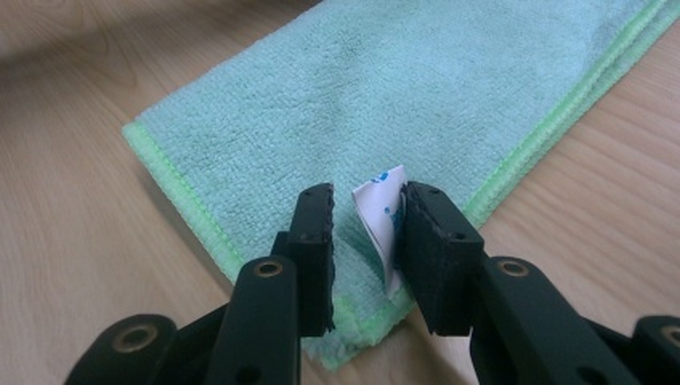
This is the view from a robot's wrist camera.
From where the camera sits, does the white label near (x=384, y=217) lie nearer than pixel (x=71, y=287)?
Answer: Yes
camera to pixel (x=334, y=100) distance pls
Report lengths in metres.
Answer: About 0.134 metres
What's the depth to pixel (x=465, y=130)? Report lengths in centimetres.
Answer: About 11.7 centimetres
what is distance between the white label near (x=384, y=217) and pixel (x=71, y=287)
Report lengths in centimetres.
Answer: About 11.0 centimetres
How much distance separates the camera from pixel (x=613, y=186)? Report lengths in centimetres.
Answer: About 11.6 centimetres
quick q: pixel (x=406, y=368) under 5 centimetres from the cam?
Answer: No
